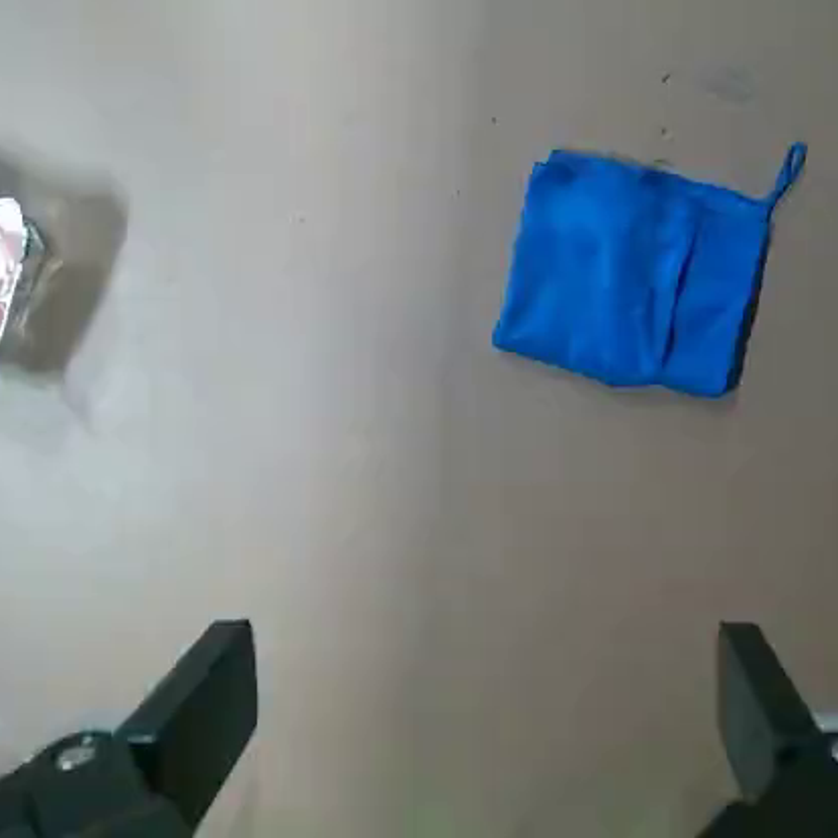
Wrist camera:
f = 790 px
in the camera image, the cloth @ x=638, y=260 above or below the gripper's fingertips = above
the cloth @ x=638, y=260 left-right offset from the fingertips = 3 inches to the right
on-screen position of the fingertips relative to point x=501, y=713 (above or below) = above
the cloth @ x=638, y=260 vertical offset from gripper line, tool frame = 3 inches up
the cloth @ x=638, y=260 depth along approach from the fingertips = 16 inches
